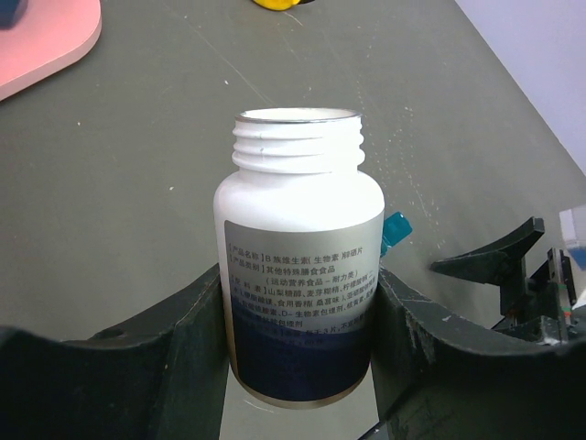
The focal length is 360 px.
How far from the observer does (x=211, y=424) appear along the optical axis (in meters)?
0.104

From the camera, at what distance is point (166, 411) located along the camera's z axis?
2.72 inches

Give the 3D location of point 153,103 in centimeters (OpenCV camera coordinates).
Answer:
(-15.5, -12.6, 38.1)

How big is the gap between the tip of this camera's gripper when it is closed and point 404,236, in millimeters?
279

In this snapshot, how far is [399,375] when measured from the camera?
9.3cm

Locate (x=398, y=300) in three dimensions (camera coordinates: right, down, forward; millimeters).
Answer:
(28, 22, 99)

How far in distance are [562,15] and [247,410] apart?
0.836 m

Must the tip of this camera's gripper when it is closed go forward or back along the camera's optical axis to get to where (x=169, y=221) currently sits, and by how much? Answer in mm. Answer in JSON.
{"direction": "forward", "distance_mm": 188}

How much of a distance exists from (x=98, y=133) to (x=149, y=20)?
175mm

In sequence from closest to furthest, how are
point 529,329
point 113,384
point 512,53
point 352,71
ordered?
1. point 113,384
2. point 529,329
3. point 352,71
4. point 512,53

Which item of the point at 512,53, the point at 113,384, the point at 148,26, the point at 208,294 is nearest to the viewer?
the point at 113,384

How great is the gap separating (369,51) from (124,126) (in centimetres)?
39.2

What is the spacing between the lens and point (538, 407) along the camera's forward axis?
4.5 centimetres

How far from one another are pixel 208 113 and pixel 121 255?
0.185 m

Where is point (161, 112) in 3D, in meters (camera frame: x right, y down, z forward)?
(-0.146, -0.116, 0.381)

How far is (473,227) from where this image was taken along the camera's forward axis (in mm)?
488

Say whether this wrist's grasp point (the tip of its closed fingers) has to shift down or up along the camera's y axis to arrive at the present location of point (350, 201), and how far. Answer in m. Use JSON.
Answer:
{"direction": "up", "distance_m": 0.024}

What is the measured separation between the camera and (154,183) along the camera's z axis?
1.137 ft

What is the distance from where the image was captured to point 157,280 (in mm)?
313

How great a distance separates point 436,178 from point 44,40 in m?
0.477

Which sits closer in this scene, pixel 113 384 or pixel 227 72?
pixel 113 384

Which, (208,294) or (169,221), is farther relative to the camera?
(169,221)

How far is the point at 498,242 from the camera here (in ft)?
1.239

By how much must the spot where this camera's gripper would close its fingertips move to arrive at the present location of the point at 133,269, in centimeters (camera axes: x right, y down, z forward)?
(-14.4, 2.4, 16.0)

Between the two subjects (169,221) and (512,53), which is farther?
(512,53)

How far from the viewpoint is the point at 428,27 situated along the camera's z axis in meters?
0.662

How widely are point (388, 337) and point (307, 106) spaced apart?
0.402 meters
